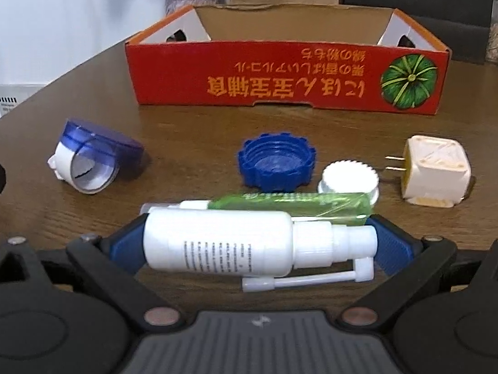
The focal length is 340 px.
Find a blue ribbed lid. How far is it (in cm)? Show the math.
Pixel: (277, 160)
Opposite edges: (237, 162), (315, 162)
Apparent span = 315 - 237 = 78 px
True span ~ 5.3 cm
Distance from the camera = focal length * true span / apparent span = 340 * 5.3 / 78 = 23.1 cm
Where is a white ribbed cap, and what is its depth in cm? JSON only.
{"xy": [350, 180], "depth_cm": 21.2}
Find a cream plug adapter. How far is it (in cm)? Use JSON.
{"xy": [436, 171], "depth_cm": 19.5}
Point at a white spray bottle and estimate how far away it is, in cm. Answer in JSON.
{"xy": [225, 248], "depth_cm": 11.4}
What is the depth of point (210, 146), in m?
0.28
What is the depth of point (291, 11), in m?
0.49
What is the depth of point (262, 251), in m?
0.11
